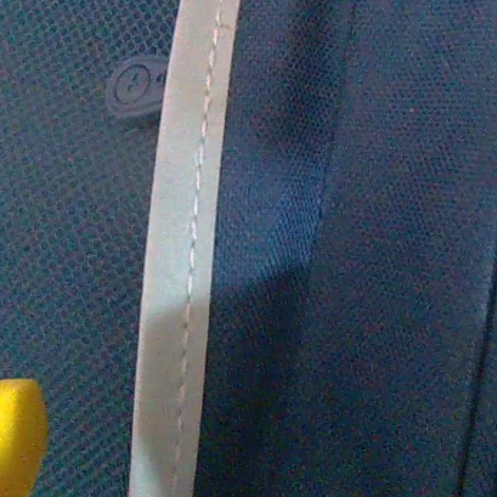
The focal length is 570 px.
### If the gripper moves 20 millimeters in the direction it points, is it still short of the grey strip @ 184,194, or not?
No.

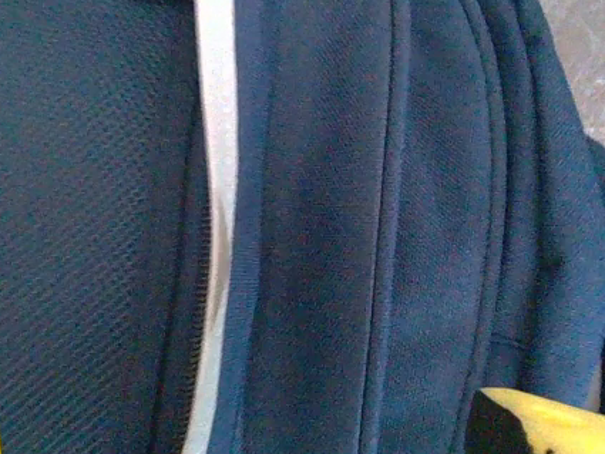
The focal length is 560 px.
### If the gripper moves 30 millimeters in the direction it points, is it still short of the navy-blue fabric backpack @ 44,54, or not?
Yes.

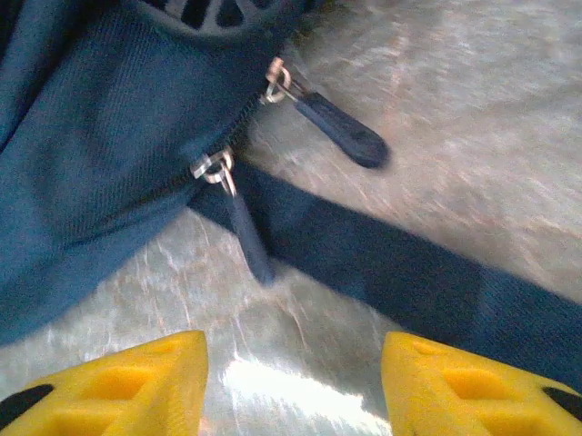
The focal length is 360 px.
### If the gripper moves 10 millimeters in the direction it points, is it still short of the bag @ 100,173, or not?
Yes.

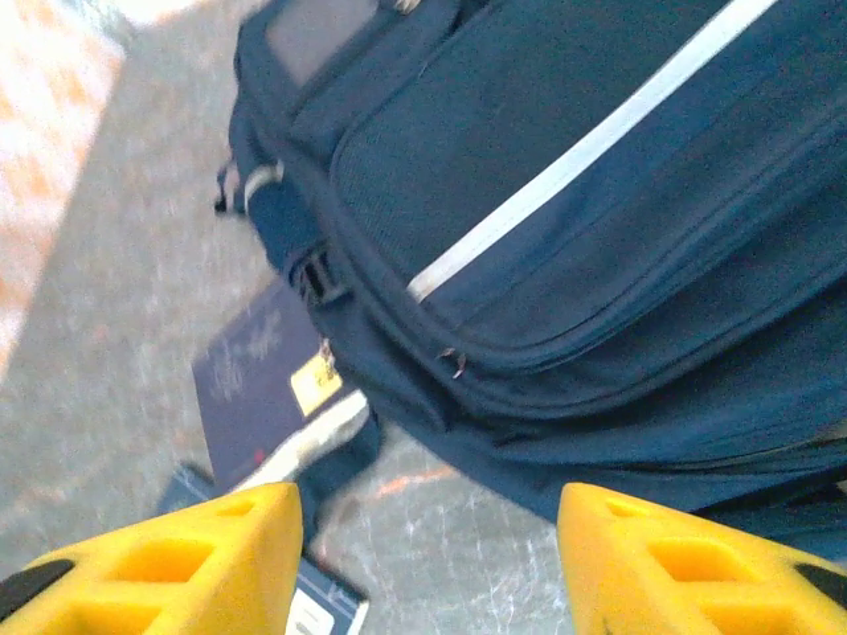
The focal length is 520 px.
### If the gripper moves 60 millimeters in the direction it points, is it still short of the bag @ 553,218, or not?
Yes.

